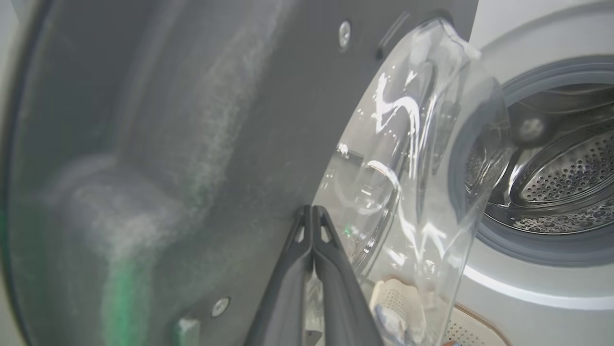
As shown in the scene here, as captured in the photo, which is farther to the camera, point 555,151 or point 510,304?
point 510,304

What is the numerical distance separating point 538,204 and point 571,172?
70 millimetres

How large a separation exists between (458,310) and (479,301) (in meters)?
0.049

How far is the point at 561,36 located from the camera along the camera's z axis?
27.6cm

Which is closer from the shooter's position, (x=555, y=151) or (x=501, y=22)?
(x=501, y=22)

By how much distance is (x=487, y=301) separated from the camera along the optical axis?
46.9cm

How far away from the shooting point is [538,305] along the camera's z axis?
416 mm

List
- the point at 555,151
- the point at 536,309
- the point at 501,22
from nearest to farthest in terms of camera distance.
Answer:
the point at 501,22
the point at 555,151
the point at 536,309

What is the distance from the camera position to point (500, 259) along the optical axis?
44.4 cm

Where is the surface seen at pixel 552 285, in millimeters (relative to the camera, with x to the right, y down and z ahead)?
(445, 189, 402)

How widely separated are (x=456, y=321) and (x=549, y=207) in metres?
0.304

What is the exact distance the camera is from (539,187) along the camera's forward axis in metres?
0.386

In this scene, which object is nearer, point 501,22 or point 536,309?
point 501,22

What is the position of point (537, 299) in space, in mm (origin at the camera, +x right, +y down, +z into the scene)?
(428, 219, 414)

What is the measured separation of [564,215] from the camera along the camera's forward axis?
378 millimetres

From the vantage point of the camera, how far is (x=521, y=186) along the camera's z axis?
401mm

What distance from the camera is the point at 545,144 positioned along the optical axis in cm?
36.2

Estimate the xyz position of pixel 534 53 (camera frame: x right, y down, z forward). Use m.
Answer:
(0.307, -0.174, 0.303)

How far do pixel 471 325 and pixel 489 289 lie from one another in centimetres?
10.1

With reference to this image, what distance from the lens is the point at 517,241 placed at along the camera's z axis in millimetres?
422

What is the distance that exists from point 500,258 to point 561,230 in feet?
0.358

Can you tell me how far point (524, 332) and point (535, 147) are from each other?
1.236ft

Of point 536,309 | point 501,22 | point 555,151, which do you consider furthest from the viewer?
point 536,309
